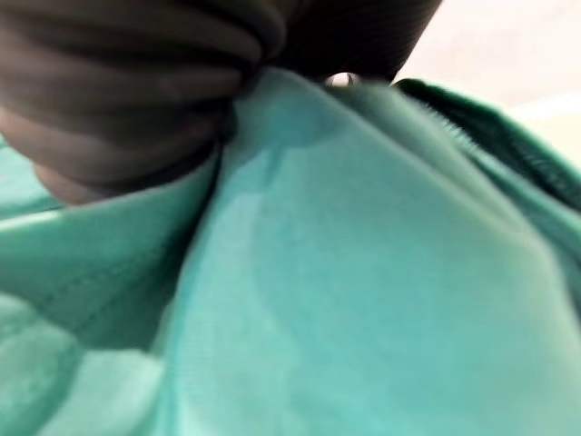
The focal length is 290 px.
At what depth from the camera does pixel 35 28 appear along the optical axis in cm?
3.2

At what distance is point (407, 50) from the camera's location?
80 mm

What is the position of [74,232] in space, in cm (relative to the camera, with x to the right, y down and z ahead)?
(-4.3, 0.0, 6.1)

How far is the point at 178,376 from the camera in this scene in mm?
62

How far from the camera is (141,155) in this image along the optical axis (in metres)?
0.066

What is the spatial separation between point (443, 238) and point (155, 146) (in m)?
0.065

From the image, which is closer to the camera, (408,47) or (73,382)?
(73,382)

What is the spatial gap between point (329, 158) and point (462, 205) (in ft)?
0.096

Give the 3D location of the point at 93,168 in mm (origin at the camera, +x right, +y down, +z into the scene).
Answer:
(-43, -15, 67)

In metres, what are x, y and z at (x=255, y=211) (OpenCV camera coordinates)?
(-0.005, -0.004, 0.063)

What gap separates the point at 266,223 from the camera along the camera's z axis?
0.206ft

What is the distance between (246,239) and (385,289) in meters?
0.031

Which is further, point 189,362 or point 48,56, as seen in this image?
point 189,362

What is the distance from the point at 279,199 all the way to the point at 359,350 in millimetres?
35

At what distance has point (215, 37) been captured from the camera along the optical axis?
0.050m

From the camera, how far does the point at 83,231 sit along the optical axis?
0.062m

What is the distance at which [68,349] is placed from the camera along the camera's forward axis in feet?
0.180

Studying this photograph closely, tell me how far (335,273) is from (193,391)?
40 millimetres

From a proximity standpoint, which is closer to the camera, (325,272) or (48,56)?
(48,56)

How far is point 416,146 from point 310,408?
5.9cm

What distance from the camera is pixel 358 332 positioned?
0.057 meters
